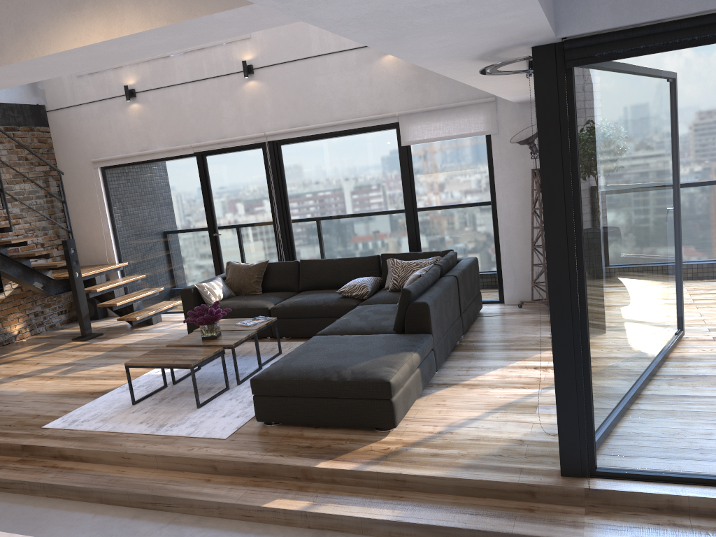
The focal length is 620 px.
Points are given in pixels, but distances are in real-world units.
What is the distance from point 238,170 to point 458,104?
111 inches

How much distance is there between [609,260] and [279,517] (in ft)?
7.00

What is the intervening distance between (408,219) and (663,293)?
4243mm

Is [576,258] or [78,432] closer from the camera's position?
[576,258]

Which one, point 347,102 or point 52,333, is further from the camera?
point 52,333

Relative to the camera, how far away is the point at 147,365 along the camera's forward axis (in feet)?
15.5

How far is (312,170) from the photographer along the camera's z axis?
722cm

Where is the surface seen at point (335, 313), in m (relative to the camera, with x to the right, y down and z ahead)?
(-0.22, 0.34, 6.01)

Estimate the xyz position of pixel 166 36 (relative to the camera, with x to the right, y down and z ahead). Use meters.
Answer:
(-0.76, -0.96, 2.45)

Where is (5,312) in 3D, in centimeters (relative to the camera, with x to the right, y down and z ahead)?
(-435, 42, 767)

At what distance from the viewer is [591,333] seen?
2.93m

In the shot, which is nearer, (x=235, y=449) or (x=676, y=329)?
(x=676, y=329)

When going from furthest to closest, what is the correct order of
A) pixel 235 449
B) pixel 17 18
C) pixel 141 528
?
pixel 235 449
pixel 141 528
pixel 17 18

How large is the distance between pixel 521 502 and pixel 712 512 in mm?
833

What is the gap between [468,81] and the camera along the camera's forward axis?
12.3 feet

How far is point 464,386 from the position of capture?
14.6ft

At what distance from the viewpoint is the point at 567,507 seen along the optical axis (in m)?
2.99

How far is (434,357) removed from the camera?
4654mm

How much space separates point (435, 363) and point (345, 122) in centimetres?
325

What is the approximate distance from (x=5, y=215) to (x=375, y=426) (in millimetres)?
6192

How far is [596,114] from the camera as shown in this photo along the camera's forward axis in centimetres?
273

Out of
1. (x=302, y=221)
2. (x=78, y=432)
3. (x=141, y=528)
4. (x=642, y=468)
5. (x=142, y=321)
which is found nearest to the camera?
(x=642, y=468)

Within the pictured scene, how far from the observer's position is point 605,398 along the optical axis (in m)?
2.97
